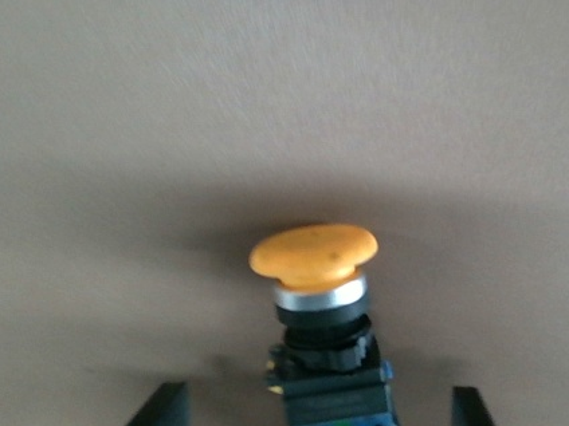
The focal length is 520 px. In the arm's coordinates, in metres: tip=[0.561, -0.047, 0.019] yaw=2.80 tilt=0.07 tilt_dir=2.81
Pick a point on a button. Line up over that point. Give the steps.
Button: at (322, 357)
Spot straight below the gripper: (323, 405)
Error right in the image: about 0.000 m
Error up in the image: about 0.018 m
Image right, in the arm's axes = (cos(yaw), sin(yaw)) = (cos(2.80), sin(2.80)) = (-0.942, 0.335)
Image up, in the arm's axes = (-sin(yaw), cos(yaw)) = (-0.335, -0.942)
Move = error right * image right + error up * image up = 0.000 * (-0.942, 0.335) + 0.018 * (-0.335, -0.942) = (-0.006, -0.017) m
New position = tip + move = (0.561, -0.047) + (-0.006, -0.017) = (0.555, -0.064) m
Distance to move = sqrt((-0.006)^2 + (-0.017)^2) = 0.018 m
Lined up already (within 0.02 m)? 0.018 < 0.02, so yes
